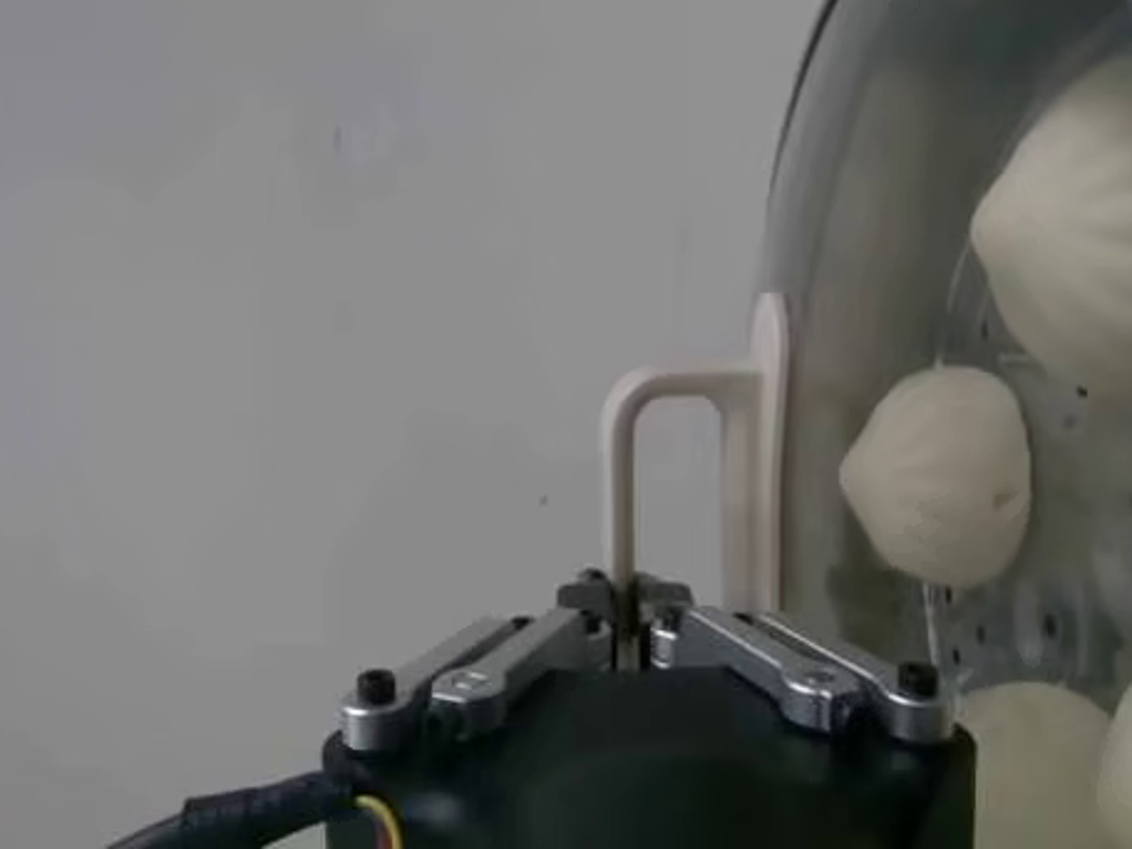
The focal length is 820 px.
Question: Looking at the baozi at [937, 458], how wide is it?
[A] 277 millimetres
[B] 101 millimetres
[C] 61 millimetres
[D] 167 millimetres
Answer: C

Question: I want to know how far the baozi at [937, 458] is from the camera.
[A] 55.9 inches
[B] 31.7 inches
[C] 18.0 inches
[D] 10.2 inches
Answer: D

